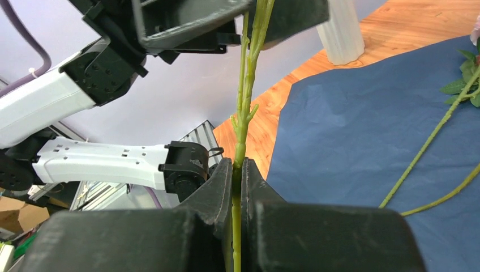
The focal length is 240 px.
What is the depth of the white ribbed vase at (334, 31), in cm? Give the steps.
Actual size: about 8.2 cm
Edge pixels: (319, 36), (358, 26)
Size in the image = sqrt((358 - 319)^2 + (36 - 26)^2) = 40 px
Depth = focal length * actual size / size in the image = 240 * 8.2 / 40 = 49.2 cm
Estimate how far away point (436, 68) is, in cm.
41.4
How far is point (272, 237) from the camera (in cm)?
3.2
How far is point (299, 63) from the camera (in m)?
0.680
